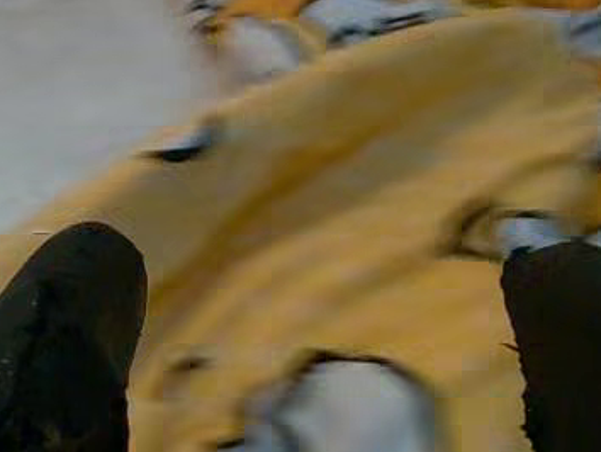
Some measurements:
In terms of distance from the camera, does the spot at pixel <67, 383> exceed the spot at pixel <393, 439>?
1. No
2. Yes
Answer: 1. No
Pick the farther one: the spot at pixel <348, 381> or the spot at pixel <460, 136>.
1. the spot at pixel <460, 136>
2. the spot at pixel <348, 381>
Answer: 1. the spot at pixel <460, 136>
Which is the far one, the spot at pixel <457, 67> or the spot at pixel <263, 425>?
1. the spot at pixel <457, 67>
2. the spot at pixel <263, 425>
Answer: 1. the spot at pixel <457, 67>
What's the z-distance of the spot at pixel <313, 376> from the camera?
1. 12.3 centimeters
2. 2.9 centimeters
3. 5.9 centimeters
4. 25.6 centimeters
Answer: 4. 25.6 centimeters
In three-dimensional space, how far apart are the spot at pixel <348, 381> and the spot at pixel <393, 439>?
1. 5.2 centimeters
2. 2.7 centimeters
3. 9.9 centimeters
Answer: 2. 2.7 centimeters
